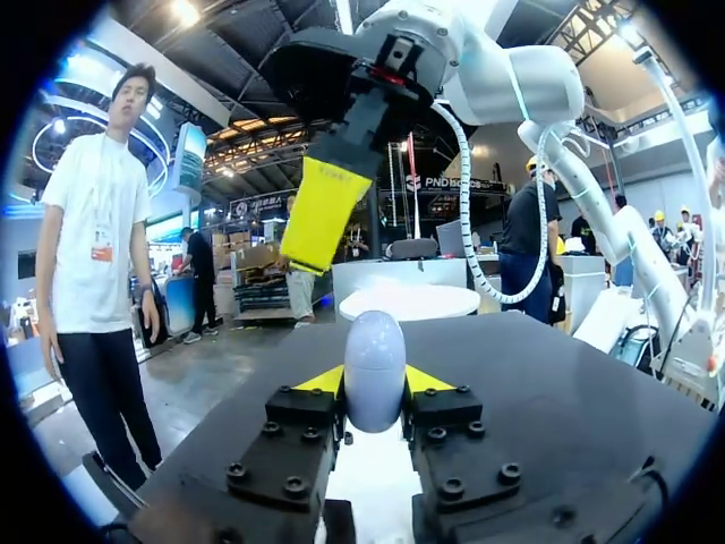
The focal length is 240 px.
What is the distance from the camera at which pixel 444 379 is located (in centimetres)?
33.2

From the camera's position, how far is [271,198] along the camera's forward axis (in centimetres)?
514.8

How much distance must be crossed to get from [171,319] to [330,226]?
3.007 meters

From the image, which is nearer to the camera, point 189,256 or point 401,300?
point 401,300

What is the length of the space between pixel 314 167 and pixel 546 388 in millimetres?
371

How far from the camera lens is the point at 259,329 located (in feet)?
9.092

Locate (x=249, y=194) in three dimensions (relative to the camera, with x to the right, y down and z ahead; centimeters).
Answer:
(-326.6, -219.6, 544.4)

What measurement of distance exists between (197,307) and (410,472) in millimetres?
3001

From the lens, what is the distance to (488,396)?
265mm

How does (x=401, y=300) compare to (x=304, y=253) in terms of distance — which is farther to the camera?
(x=401, y=300)

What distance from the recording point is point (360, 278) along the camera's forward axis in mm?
1431

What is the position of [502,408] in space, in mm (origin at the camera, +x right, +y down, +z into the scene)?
(159, 162, 230)

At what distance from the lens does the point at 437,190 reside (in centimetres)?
490.6

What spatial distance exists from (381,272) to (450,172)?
186.25 inches

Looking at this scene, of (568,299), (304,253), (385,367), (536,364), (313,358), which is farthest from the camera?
(568,299)

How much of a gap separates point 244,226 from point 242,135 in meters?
2.396

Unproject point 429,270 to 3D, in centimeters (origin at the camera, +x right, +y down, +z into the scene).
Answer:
(34.3, -4.3, 141.7)

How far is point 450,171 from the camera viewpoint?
5054mm

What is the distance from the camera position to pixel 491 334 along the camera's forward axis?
0.486m

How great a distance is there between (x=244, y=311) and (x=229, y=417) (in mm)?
3080

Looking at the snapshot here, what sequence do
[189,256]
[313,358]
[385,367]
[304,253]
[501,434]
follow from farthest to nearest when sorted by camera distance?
[189,256], [313,358], [501,434], [304,253], [385,367]

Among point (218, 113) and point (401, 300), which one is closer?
point (401, 300)

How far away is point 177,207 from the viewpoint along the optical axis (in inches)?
102.77
